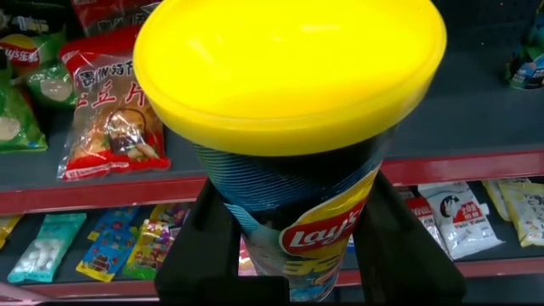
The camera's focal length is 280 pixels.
Camera distance of the spot at (x=524, y=214)?
1: 44.2 inches
2: 28.5 inches
2

What distance separates the spot at (x=508, y=80) from the camera?
1: 11.3 inches
2: 19.3 inches
3: 3.9 inches
4: 6.6 inches
2

Check whether the distance from the camera to the spot at (x=97, y=274) is below 64 inches.
1: No
2: Yes
2

Give me the range from the camera to the spot at (x=97, y=180).
1: 65.7 inches
2: 16.7 inches
3: 130.3 inches
4: 33.1 inches
2

Work out how far the spot at (x=512, y=48) is from the camera's viewpoint.
1: 6.6 inches
2: 22.1 inches
3: 12.1 inches
2

More than 10 inches between the camera and the spot at (x=98, y=240)?
1: Yes
2: No
1

Estimate depth: the spot at (x=517, y=291).
1: 23.4 inches
2: 8.7 inches
3: 38.4 inches
4: 14.2 inches
3

